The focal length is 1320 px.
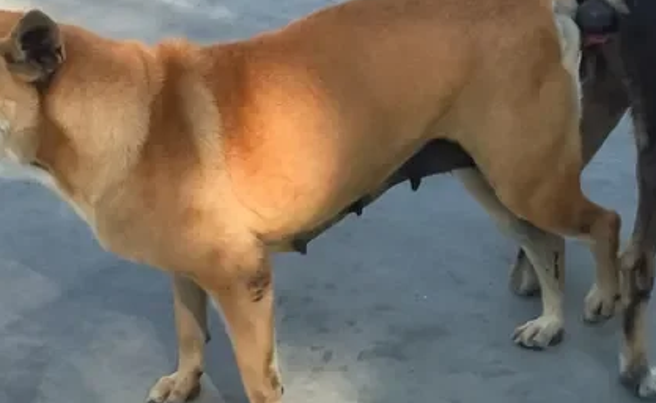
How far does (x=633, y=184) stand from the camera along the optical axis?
4052 millimetres

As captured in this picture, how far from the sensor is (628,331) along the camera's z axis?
3189 millimetres

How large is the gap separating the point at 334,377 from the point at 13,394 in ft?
2.56

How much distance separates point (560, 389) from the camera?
323cm

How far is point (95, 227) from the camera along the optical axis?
9.41 feet

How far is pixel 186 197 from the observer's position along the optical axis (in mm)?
2767

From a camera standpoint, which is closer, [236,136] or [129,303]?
[236,136]

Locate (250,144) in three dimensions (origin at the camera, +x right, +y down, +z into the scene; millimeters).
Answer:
(-165, -123, 2821)

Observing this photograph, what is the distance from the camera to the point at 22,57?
2642mm

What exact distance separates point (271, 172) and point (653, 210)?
0.97m

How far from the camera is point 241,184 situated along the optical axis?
2.82 m

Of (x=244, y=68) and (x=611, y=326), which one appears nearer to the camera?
(x=244, y=68)

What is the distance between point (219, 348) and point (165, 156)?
2.73 ft

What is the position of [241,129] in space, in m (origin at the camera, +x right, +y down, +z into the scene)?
(-0.19, -0.15, 2.82)

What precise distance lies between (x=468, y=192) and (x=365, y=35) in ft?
3.13

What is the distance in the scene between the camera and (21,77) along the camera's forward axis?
2.69 metres

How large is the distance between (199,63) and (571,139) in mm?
881

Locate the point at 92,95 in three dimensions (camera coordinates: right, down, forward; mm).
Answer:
(-493, -222, 2753)

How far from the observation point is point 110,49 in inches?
112

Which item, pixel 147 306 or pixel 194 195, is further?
pixel 147 306

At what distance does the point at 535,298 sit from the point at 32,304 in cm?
135
